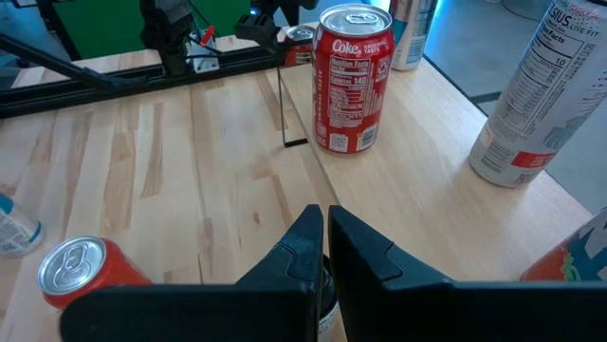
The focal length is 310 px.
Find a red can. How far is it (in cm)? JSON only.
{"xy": [353, 42], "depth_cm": 22.0}
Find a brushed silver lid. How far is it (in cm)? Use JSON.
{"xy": [72, 262], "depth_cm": 26.9}
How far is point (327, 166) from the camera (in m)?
0.30
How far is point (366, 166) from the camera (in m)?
0.30
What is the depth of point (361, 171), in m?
0.29
